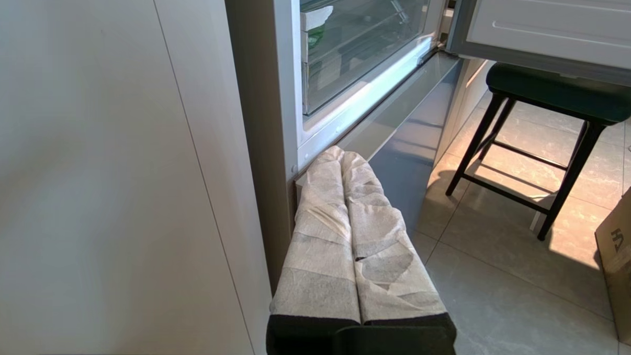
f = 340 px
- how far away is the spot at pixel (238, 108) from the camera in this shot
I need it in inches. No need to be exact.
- That's 12 in.
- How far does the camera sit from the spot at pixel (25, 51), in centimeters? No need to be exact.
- 19 cm or so.
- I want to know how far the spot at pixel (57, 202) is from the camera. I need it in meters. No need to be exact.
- Its depth is about 0.24 m.
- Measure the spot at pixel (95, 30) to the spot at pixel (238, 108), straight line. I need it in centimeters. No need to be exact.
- Approximately 13 cm.
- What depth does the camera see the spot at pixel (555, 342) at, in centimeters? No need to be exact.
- The depth is 104 cm.
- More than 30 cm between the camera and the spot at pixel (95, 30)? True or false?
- false
